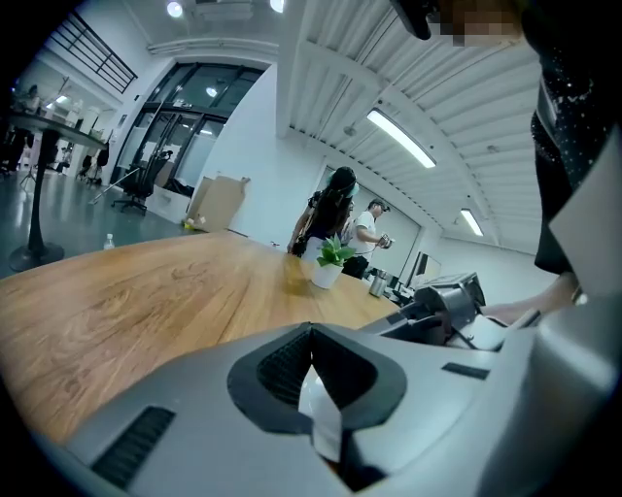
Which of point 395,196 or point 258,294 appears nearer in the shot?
point 258,294

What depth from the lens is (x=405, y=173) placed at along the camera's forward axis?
254.7 centimetres

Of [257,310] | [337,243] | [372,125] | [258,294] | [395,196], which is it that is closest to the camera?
[257,310]

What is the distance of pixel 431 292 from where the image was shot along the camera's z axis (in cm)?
13.7

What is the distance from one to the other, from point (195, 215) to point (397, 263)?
513.1 centimetres

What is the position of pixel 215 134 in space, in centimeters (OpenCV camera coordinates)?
(-223.7, -270.6, 253.6)

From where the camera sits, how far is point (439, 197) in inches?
102.78

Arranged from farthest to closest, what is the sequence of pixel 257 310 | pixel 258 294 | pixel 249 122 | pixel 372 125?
pixel 249 122 > pixel 372 125 > pixel 258 294 > pixel 257 310

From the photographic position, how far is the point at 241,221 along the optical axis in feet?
9.340

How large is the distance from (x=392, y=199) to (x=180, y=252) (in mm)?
4122

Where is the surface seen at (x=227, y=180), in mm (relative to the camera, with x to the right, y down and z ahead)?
(-1670, -1406, 2559)

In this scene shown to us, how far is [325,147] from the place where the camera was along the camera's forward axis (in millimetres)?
2846

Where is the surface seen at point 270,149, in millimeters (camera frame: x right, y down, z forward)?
(-844, -2099, 2671)

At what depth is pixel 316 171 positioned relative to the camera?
2.970 metres

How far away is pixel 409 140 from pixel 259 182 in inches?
106.08

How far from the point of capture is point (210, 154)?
7.900 ft

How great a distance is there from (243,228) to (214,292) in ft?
9.684

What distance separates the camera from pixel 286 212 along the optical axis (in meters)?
3.011

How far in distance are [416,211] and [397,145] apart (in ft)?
7.746

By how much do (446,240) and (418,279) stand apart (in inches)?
71.29

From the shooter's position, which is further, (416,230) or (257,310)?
(416,230)

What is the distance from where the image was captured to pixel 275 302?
0.309 m

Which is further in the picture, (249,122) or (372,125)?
(249,122)
